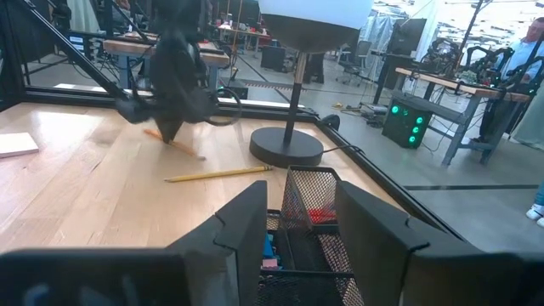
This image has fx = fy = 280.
From the viewpoint of this photo, pixel (306, 39) is 0.4 m away.
The actual distance between pixel (306, 39) and pixel (399, 144) is close to 3.0 m.
Looking through the camera, pixel (492, 33) is about 3.3 m away.
The camera is separated from pixel (456, 47) by 2.9 m.
Of the two, pixel (362, 232) and pixel (405, 145), the one nearest the camera is pixel (362, 232).
